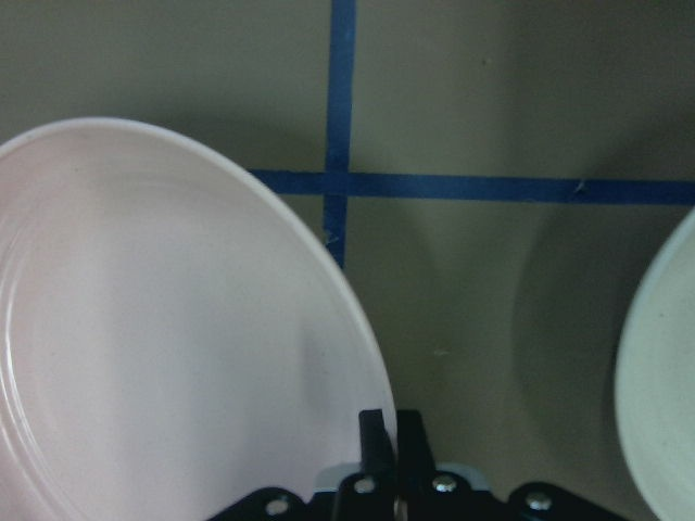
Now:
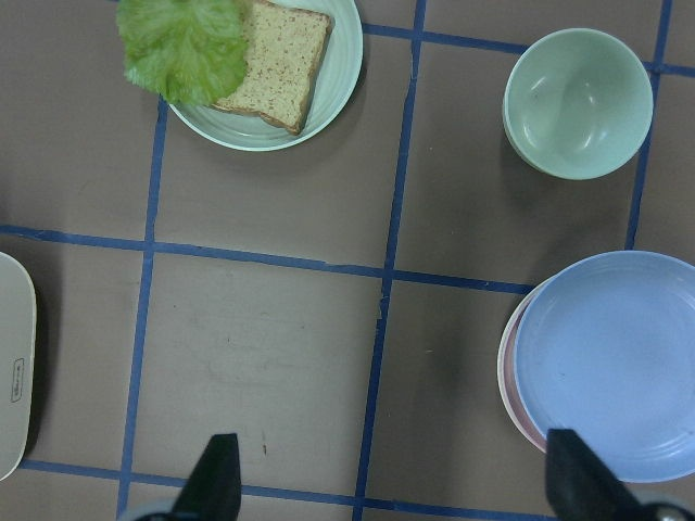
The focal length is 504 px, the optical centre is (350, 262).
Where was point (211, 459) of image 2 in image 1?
on the gripper
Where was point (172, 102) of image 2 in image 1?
out of view
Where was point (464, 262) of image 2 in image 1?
[511, 140]
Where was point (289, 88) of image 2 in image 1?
out of view
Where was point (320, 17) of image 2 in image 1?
out of view
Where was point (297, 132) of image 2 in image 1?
out of view
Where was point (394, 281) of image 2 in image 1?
[348, 202]
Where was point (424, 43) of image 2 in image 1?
out of view
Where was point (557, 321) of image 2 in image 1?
out of view
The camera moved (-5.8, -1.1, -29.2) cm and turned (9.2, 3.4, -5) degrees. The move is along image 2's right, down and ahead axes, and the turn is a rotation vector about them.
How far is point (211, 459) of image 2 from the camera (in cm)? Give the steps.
In image 1: it moves with the camera, so can't triangulate
Estimated depth ≈ 13.0 cm
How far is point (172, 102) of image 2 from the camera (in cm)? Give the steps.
In image 1: out of view, so can't triangulate
Estimated depth ≈ 47.1 cm
